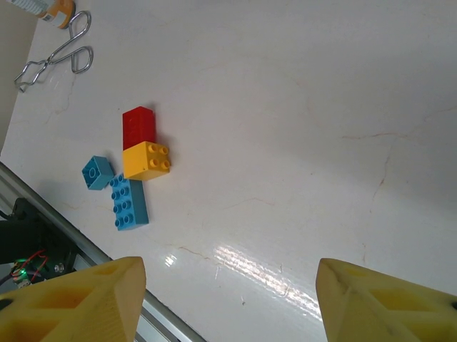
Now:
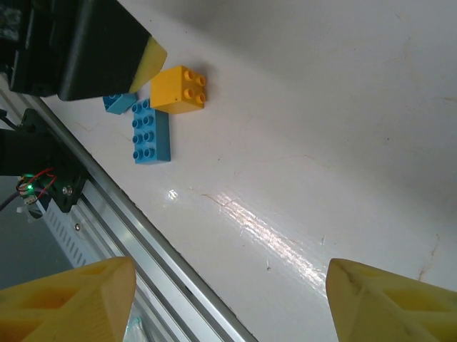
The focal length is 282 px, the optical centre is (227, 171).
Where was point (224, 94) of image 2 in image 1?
[184, 159]
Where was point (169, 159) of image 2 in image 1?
[147, 222]
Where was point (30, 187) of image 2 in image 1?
[23, 271]
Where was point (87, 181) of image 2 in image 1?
[77, 255]
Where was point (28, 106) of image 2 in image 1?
[19, 196]
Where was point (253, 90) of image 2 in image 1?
[206, 152]
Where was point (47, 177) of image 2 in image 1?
[39, 259]
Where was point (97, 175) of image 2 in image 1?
[86, 248]
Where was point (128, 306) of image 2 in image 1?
on the gripper
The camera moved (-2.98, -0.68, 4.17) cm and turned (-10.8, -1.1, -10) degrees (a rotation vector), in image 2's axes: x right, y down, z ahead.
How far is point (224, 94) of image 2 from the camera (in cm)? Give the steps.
In image 1: (184, 159)
Lens distortion: small
Without the rotation = (184, 159) rotated by (10.8, 1.1, 10) degrees = (196, 98)
Parallax in x = 196 − 224 = -28 px
Pixels from centre = 196 − 227 = -31 px
Depth = (focal length × move right − pixels from centre × move ahead) ÷ parallax = (282 × (-2.98) − (-31) × 4.17) ÷ (-28) = (-840.36 − (-129.27)) ÷ (-28) = -711.09 ÷ (-28) = 25.4 cm
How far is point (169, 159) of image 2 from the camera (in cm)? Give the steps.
In image 1: (147, 222)
Lens distortion: small
Without the rotation = (147, 222) rotated by (10.8, 1.1, 10) degrees = (151, 155)
Parallax in x = 151 − 169 = -18 px
Pixels from centre = 151 − 227 = -76 px
Depth = (focal length × move right − pixels from centre × move ahead) ÷ parallax = (282 × (-2.98) − (-76) × 4.17) ÷ (-18) = (-840.36 − (-316.92)) ÷ (-18) = -523.44 ÷ (-18) = 29.1 cm
